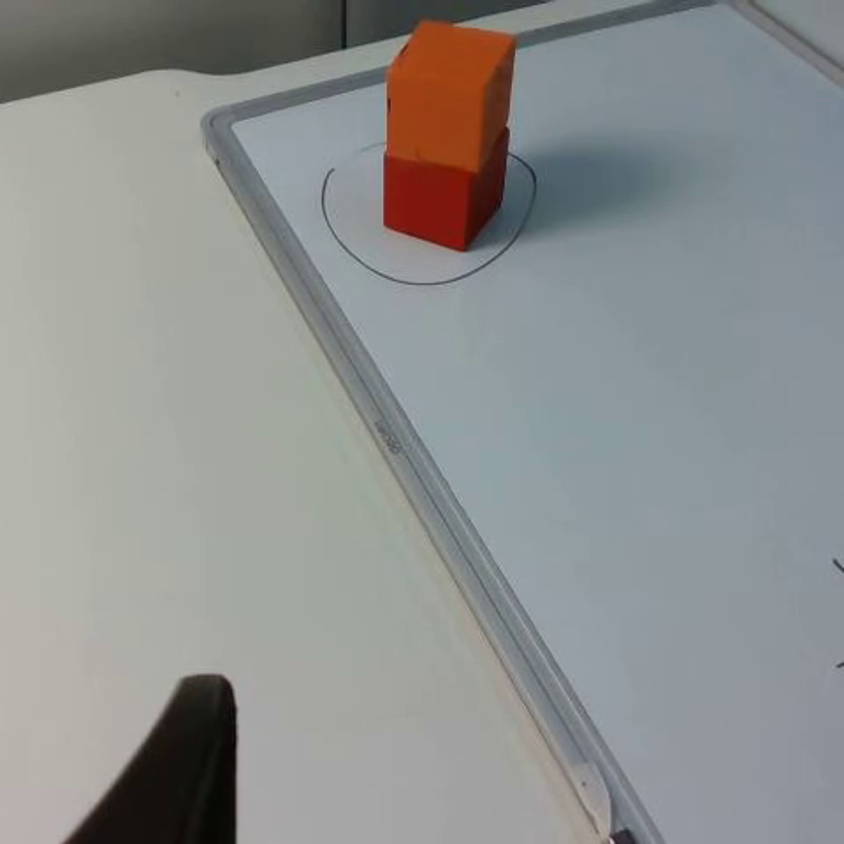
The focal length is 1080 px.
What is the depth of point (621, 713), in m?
0.406
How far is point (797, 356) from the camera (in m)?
0.520
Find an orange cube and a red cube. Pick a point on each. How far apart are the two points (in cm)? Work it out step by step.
Orange cube: pixel (449, 92), depth ~ 51.8 cm
Red cube: pixel (442, 196), depth ~ 56.3 cm
Difference across the image ~ 3.9 cm
Depth difference = 56.3 - 51.8 = 4.5 cm
Distance = sqrt(difference across the image**2 + depth difference**2) = sqrt(3.9**2 + 4.5**2) = 6.0 cm
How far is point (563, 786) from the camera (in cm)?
39.2
